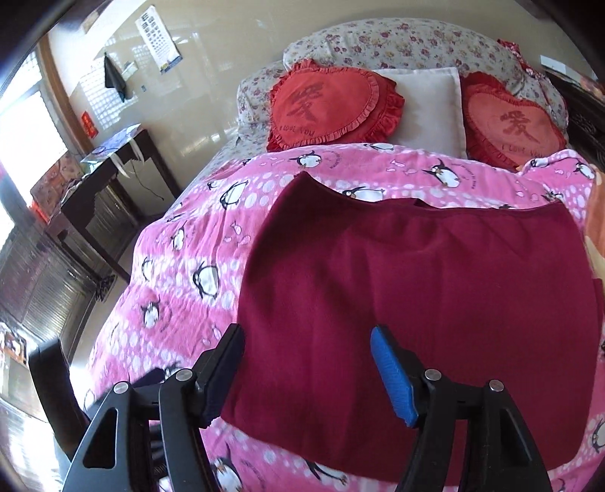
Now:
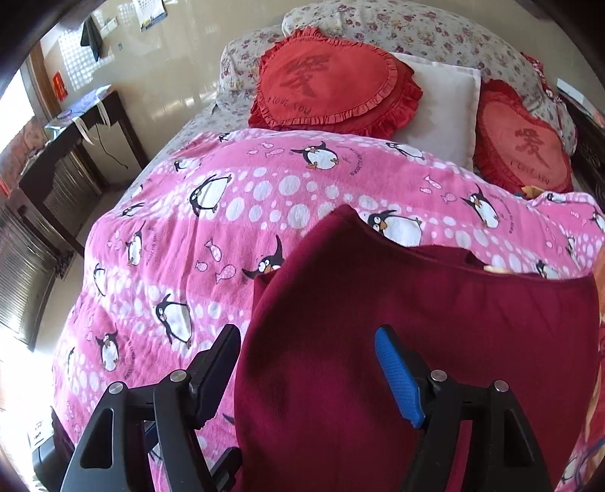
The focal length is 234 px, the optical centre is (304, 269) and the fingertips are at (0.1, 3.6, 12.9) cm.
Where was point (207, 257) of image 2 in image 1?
[231, 233]
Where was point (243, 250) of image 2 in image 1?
[255, 224]
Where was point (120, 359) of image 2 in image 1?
[159, 318]
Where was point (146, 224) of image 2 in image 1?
[187, 222]
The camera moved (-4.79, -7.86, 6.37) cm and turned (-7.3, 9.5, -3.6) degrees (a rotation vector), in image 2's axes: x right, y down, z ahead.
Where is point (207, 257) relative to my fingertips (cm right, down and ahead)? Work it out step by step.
Same point in image 1: (231, 233)
Lens distortion: small
With the camera's turn undone = (231, 233) rotated by (7.3, -9.5, 3.6) degrees = (186, 192)
Parallax in y = 192 − 257 = -65 px
Pixels from centre = 192 − 269 = -77 px
Depth = (focal length × move down − pixels from centre × move ahead) ÷ parallax = (234 × (-7.86) − (-77) × 6.37) ÷ (-65) = (-1839.24 − (-490.49)) ÷ (-65) = -1348.75 ÷ (-65) = 20.8 cm
Right of the camera ≈ -9.2 cm
Down from the camera ≈ -1.1 cm
Offset = (right, down, depth) − fingertips = (-9.2, -1.1, 20.8) − (0.1, 3.6, 12.9) = (-9.3, -4.7, 7.9) cm
Would the fingertips close on that exact spot? no
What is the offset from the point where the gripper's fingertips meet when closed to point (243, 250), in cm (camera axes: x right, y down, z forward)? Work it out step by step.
Same point in image 1: (255, 224)
Lens distortion: small
With the camera's turn undone = (255, 224) rotated by (7.3, -9.5, 3.6) degrees = (214, 184)
Parallax in y = 184 − 250 = -66 px
Pixels from centre = 184 − 269 = -85 px
Depth = (focal length × move down − pixels from centre × move ahead) ÷ parallax = (234 × (-7.86) − (-85) × 6.37) ÷ (-66) = (-1839.24 − (-541.45)) ÷ (-66) = -1297.79 ÷ (-66) = 19.7 cm
Right of the camera ≈ -5.3 cm
Down from the camera ≈ -1.6 cm
Offset = (right, down, depth) − fingertips = (-5.3, -1.6, 19.7) − (0.1, 3.6, 12.9) = (-5.4, -5.2, 6.8) cm
Would the fingertips close on that exact spot? no
